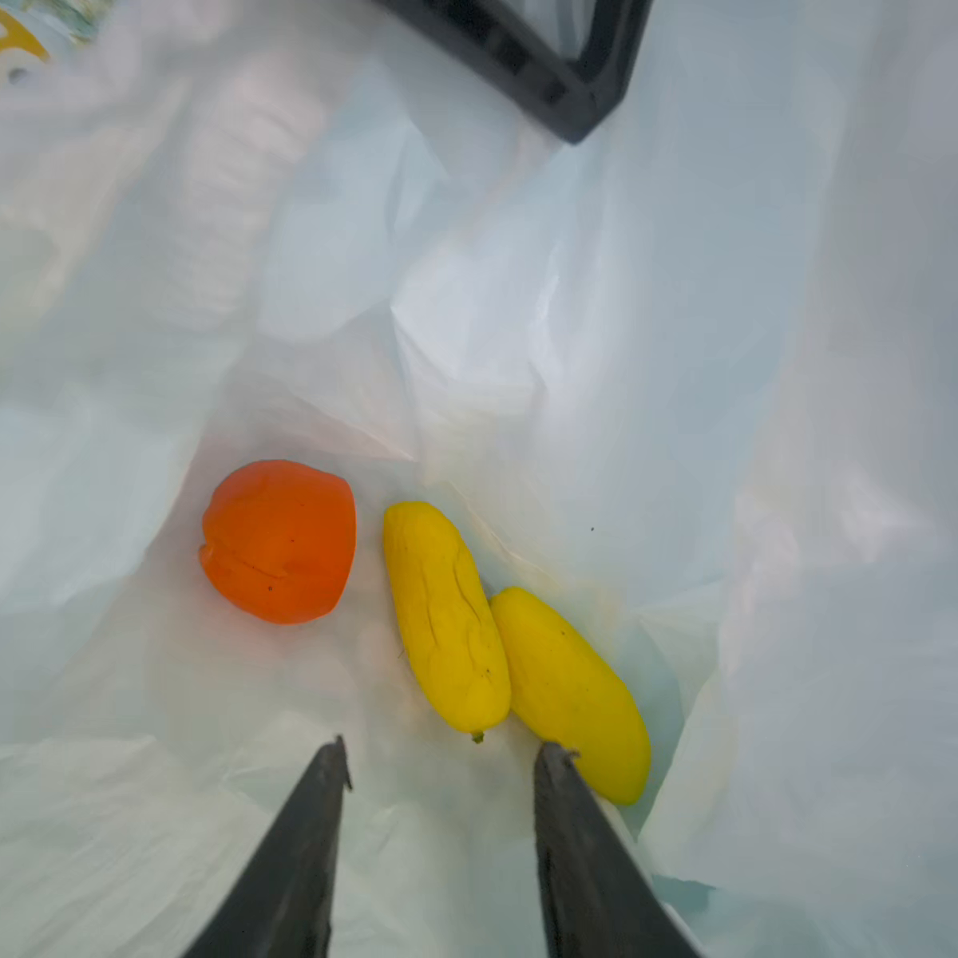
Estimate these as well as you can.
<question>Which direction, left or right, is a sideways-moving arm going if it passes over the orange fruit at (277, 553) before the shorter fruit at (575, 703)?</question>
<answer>right</answer>
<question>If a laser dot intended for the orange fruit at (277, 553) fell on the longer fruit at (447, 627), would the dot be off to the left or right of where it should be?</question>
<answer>right</answer>
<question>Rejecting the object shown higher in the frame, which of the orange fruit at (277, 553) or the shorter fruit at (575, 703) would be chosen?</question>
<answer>the shorter fruit</answer>
